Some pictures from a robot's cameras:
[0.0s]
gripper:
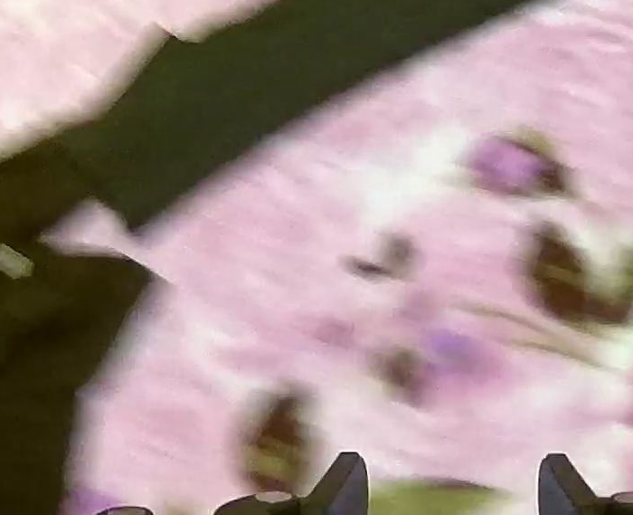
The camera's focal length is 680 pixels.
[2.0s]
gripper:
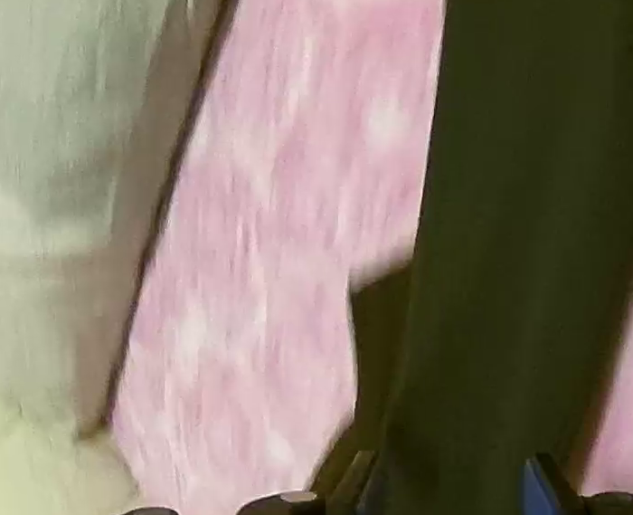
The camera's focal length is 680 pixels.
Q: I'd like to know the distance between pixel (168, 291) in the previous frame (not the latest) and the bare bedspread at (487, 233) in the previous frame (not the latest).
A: 0.16 m
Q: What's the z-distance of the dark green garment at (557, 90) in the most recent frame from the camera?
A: 0.25 m
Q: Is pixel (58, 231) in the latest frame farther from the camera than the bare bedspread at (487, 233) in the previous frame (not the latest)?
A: yes
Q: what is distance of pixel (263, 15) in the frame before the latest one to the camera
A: 0.39 m
